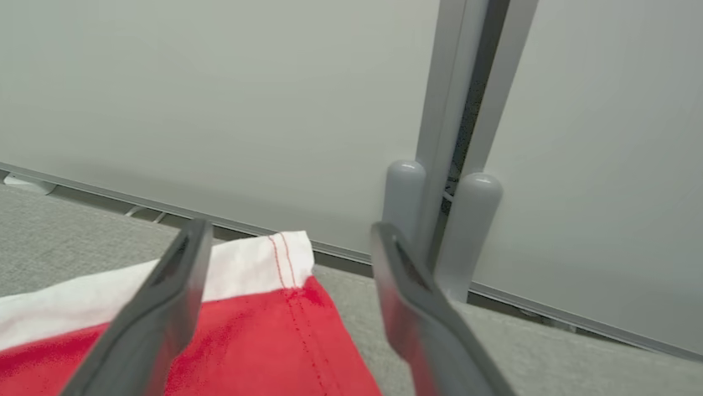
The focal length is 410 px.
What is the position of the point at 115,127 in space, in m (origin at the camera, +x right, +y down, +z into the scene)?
(-0.297, -0.091, 0.483)

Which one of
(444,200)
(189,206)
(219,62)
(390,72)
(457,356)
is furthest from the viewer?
(189,206)

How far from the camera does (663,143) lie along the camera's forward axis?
0.334 meters

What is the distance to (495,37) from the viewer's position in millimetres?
318

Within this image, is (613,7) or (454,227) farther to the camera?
(454,227)

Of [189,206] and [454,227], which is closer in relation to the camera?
[454,227]

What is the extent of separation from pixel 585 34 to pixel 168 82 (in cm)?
37.3

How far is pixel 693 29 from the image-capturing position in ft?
0.929

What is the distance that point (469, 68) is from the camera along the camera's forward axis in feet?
1.109

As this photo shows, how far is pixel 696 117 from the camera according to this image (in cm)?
31.6

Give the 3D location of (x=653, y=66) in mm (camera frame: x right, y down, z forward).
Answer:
(204, -89, 303)

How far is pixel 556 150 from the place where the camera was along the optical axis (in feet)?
1.184

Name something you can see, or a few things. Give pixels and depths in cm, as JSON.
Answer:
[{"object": "metal post", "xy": [457, 79], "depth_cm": 34.7}]

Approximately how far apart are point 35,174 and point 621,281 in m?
0.807

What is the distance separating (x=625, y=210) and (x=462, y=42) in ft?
0.667

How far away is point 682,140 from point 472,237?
0.183 m

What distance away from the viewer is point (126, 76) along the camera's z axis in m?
0.429

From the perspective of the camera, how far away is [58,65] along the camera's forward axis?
446mm
